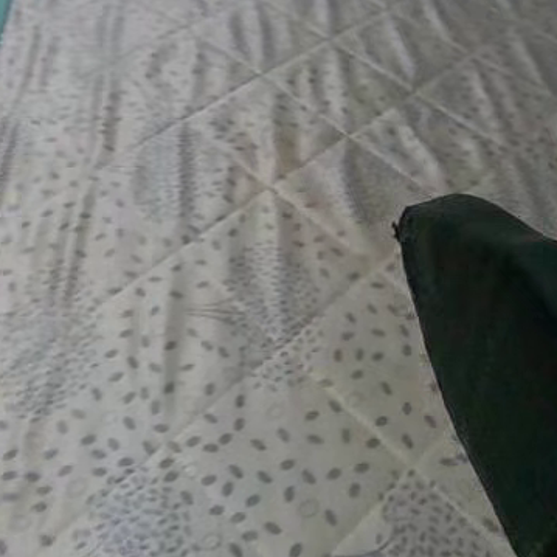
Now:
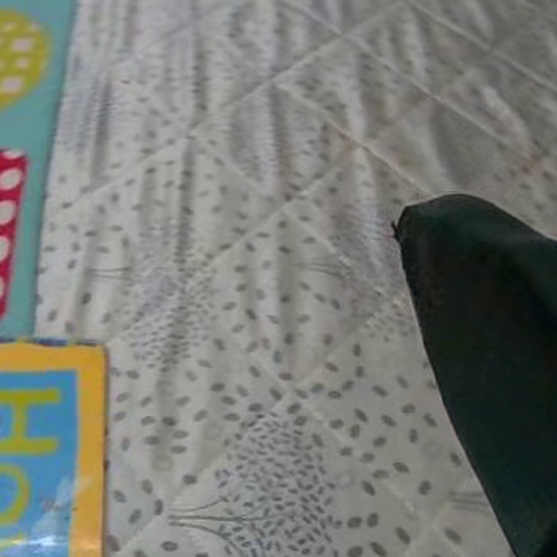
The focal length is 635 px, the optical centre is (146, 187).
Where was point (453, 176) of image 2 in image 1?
[359, 217]
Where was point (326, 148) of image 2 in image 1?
[231, 189]
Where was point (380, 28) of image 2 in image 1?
[301, 69]
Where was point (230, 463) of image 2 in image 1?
[91, 522]
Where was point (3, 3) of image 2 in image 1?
out of view
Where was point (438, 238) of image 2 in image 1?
on the gripper
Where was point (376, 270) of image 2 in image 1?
[269, 316]
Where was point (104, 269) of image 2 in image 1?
out of view
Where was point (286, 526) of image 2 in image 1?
out of view
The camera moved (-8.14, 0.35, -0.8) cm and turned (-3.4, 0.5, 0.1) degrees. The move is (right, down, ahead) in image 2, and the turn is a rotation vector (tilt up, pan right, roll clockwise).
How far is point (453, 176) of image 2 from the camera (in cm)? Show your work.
Match in image 1: (359, 217)
Lens distortion: small
With the camera's turn undone = (359, 217) rotated by (3.4, -0.5, -0.1) degrees = (353, 179)
Disparity in x = 353 - 453 = -100 px
Pixels from centre = 353 - 146 = 207 px
Depth = (focal length * move right - pixels from centre * move ahead) / disparity = (635 * (-8.14) - 207 * (-0.8)) / (-100) = (-5168.9 - (-165.6)) / (-100) = -5003.3 / (-100) = 50.0 cm
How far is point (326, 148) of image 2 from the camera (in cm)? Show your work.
Match in image 1: (231, 189)
Lens distortion: small
With the camera's turn undone = (231, 189) rotated by (3.4, -0.5, -0.1) degrees = (225, 151)
Disparity in x = 225 - 326 = -101 px
Pixels from centre = 225 - 146 = 79 px
Depth = (focal length * move right - pixels from centre * move ahead) / disparity = (635 * (-8.14) - 79 * (-0.8)) / (-101) = (-5168.9 - (-63.2)) / (-101) = -5105.7 / (-101) = 50.6 cm
